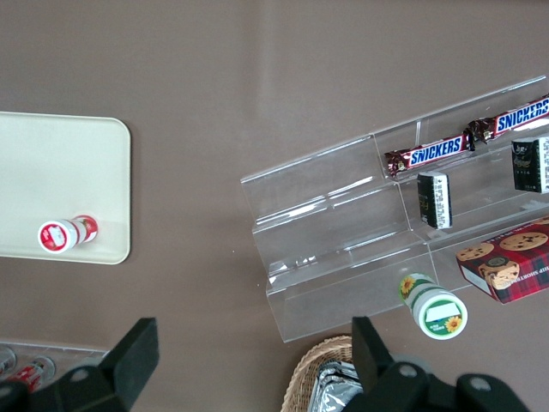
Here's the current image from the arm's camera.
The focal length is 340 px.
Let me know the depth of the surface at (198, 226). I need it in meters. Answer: 0.605 m
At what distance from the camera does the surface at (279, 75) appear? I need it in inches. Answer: 22.1 in
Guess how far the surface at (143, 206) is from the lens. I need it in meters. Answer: 0.606 m
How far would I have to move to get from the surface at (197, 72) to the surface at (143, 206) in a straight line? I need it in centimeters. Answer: 25.0 cm
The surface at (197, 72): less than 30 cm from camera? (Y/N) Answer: N
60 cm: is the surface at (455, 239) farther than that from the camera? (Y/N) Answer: N
